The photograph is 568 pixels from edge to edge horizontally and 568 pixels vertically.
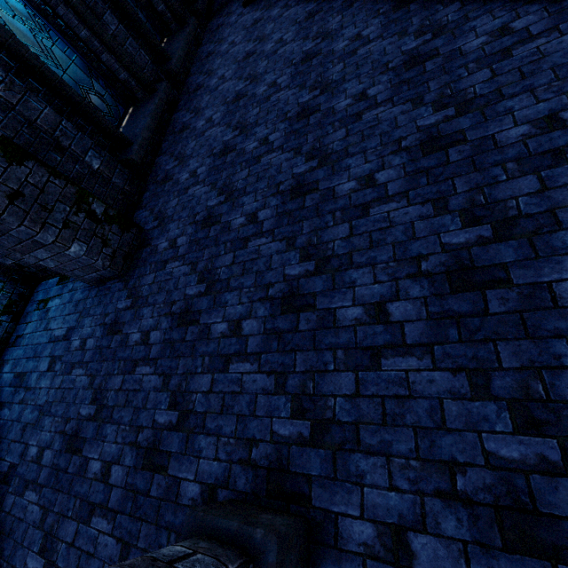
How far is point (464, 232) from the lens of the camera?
7.61 ft

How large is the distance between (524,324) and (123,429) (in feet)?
12.9

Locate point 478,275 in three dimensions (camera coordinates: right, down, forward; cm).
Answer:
(146, -6, 213)

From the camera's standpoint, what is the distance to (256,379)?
2680mm

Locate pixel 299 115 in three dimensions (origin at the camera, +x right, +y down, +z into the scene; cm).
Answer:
(23, -250, 422)

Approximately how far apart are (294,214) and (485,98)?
85.8 inches

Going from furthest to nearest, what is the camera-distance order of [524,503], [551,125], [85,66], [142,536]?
[85,66] > [142,536] > [551,125] > [524,503]

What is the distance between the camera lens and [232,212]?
4.01 metres

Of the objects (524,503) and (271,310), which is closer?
(524,503)

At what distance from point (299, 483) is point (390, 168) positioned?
9.86 ft

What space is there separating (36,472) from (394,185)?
5571 millimetres

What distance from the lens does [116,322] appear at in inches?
167

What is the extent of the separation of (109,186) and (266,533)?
5.71 meters

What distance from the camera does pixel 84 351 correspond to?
14.2ft

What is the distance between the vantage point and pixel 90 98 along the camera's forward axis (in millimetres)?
5547

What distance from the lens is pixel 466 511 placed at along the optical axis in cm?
164

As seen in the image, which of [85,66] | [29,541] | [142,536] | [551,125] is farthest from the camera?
[85,66]

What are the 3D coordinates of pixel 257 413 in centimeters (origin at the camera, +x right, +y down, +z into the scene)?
(-23, 115, 253)

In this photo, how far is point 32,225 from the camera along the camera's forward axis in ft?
12.0

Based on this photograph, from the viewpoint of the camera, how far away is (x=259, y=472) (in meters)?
2.30

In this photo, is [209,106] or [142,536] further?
[209,106]

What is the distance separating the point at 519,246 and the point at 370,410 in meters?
1.63

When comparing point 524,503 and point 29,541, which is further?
point 29,541
